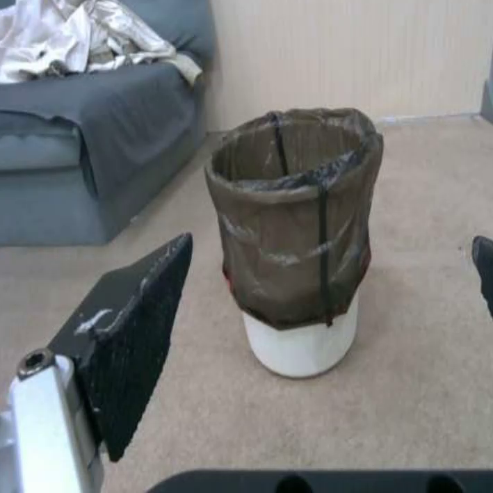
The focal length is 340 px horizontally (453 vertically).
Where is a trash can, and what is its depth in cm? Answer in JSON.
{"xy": [295, 272], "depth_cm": 43.3}
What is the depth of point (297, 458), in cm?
42.6
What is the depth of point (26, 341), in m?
0.631
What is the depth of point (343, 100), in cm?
141.7
